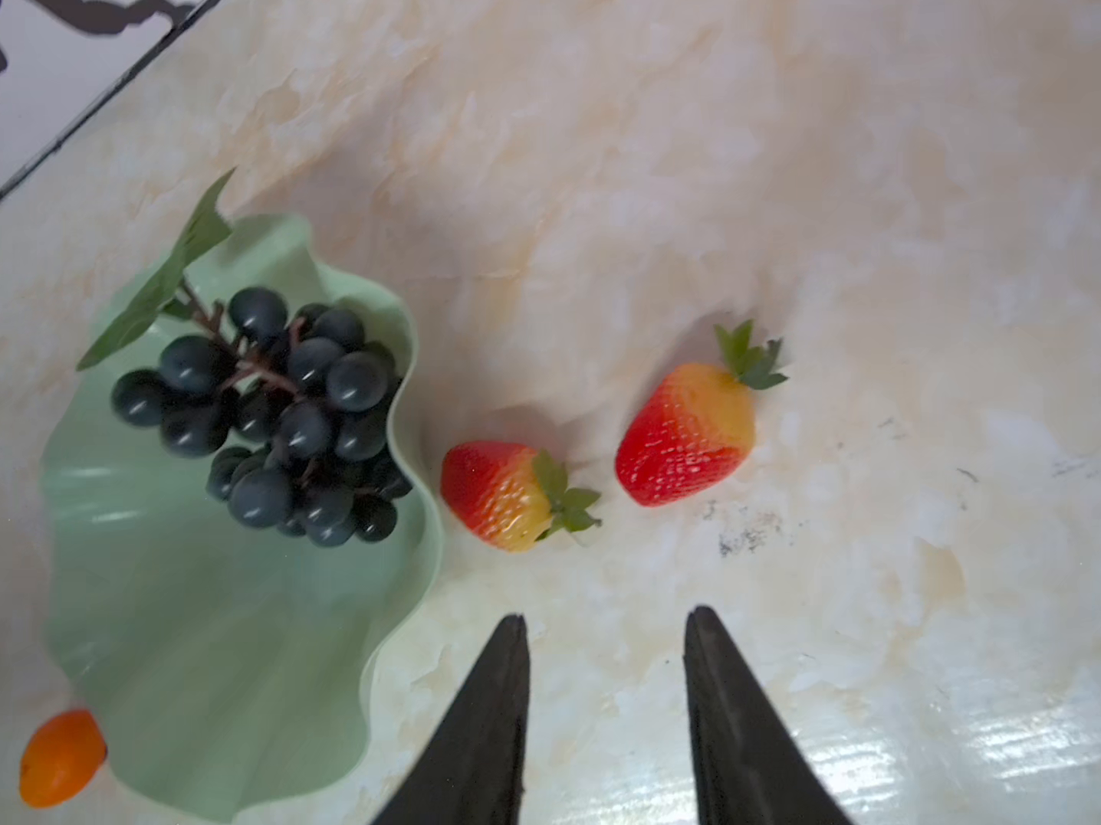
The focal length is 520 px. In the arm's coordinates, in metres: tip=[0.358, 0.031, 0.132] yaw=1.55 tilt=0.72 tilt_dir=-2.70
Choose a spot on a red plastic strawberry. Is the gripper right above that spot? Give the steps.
Red plastic strawberry: at (689, 437)
Going straight down, the gripper lands at: (711, 528)
Gap right in the image ≈ -0.001 m
Gap up in the image ≈ 0.033 m
Image right, in the arm's axes = (cos(yaw), sin(yaw)) = (cos(1.55), sin(1.55)) = (0.021, 1.000)
Image up, in the arm's axes = (-sin(yaw), cos(yaw)) = (-1.000, 0.021)
Move = gap right × image right + gap up × image up = -0.001 × (0.021, 1.000) + 0.033 × (-1.000, 0.021) = (-0.033, 0.000) m
Target = tip + move = (0.358, 0.031) + (-0.033, 0.000) = (0.325, 0.031) m
Length of the move = √((-0.033)² + 0.000²) = 0.033 m
Lined up (within 0.02 m)? 0.033 ≥ 0.02, so no
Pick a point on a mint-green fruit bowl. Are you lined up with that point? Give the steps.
Mint-green fruit bowl: at (219, 629)
Going straight down, the gripper lands at: (711, 528)
Gap right in the image ≈ -0.244 m
Gap up in the image ≈ -0.055 m
Image right, in the arm's axes = (cos(yaw), sin(yaw)) = (cos(1.55), sin(1.55)) = (0.021, 1.000)
Image up, in the arm's axes = (-sin(yaw), cos(yaw)) = (-1.000, 0.021)
Move = gap right × image right + gap up × image up = -0.244 × (0.021, 1.000) + (-0.055) × (-1.000, 0.021) = (0.050, -0.245) m
Target = tip + move = (0.358, 0.031) + (0.050, -0.245) = (0.408, -0.214) m
Length of the move = √(0.050² + (-0.245)²) = 0.250 m
Lined up (within 0.02 m)? 0.250 ≥ 0.02, so no
